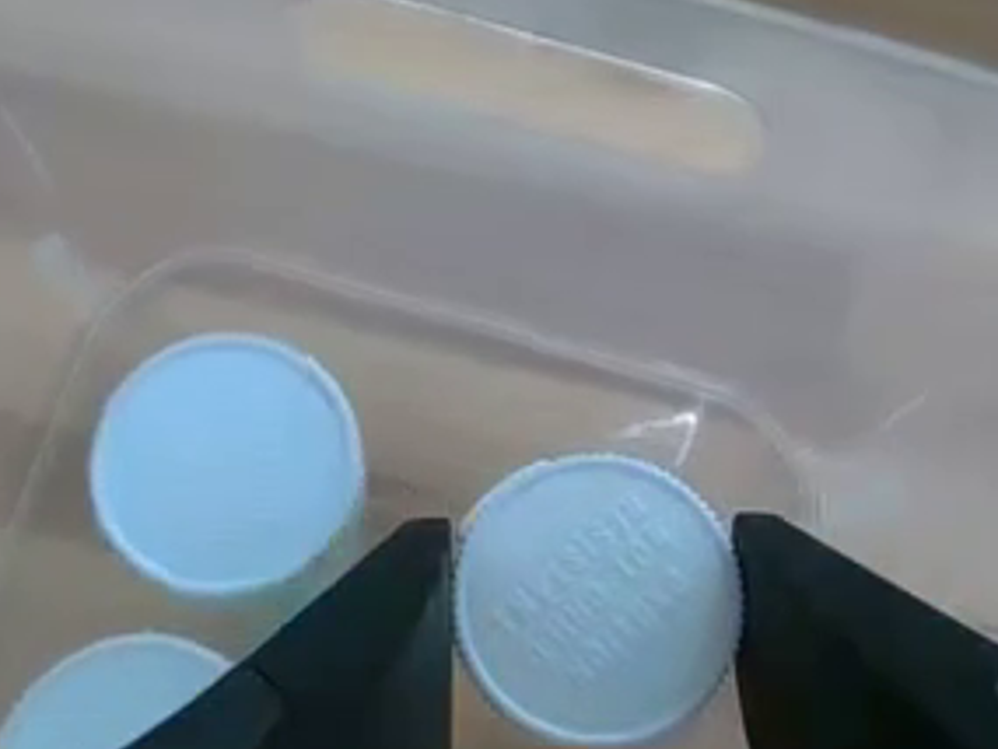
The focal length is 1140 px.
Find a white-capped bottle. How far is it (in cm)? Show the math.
Position in the image: (590, 596)
Opposite edges: (597, 453), (597, 743)
Size in pixels = 743 - 453 = 290 px
True size ≈ 2.5 cm
Depth = focal length · true size / size in pixels = 1140 · 2.5 / 290 = 9.8 cm
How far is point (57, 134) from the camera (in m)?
0.192
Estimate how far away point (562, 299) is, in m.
0.192
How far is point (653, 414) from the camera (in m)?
0.187
